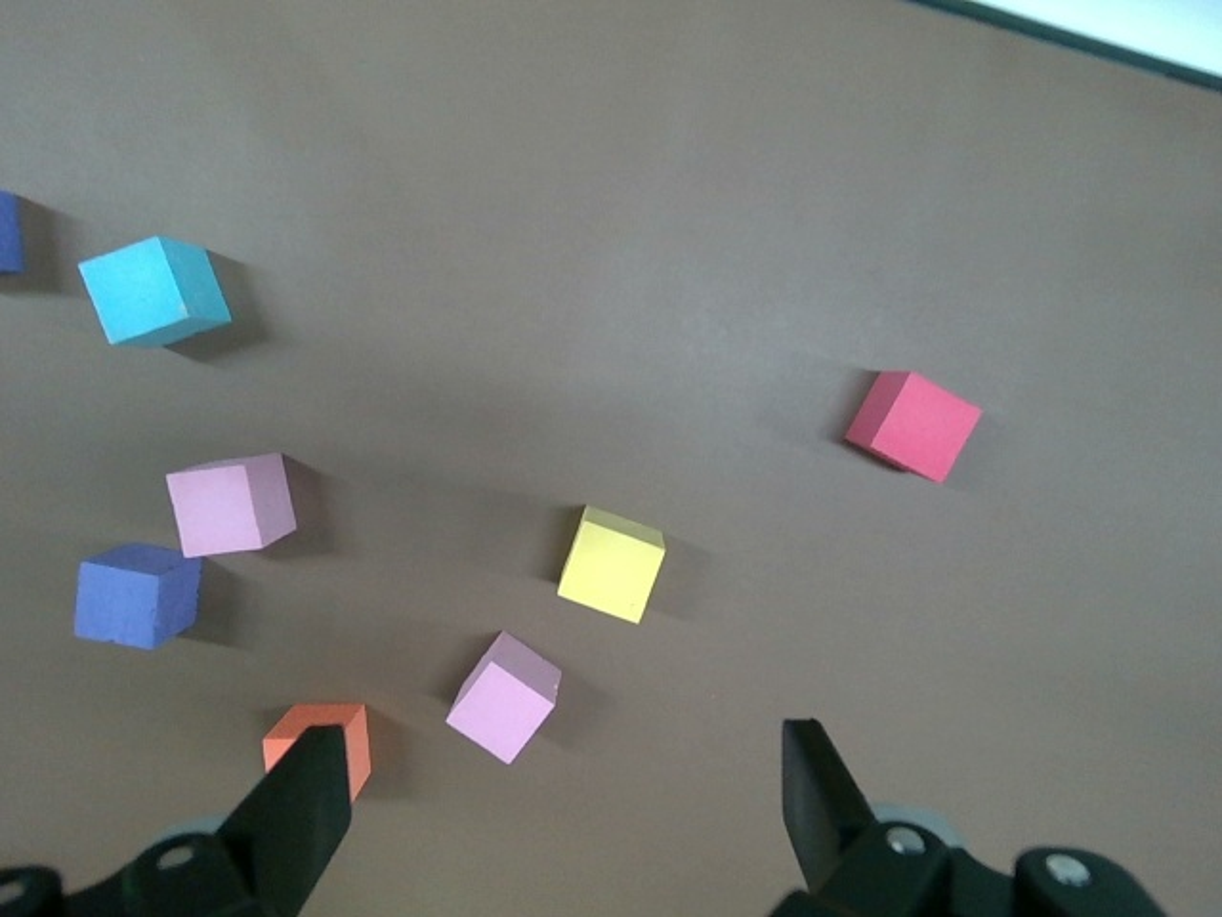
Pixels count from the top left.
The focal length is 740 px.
Input: If the photo were rotated 180 degrees, would the pink cube at pixel (x=913, y=425) be to the right or left of the yellow cube at pixel (x=613, y=564)?
Output: left
Input: In a left-right flipped copy of this picture, which side would the pink block at pixel (x=231, y=505) be on relative to the pink cube at pixel (x=913, y=425), left or right?
Output: right
Input: Would sliding the yellow cube at pixel (x=613, y=564) a little rightward in the image bring it nearer to the pink block at pixel (x=231, y=505)?
Output: no
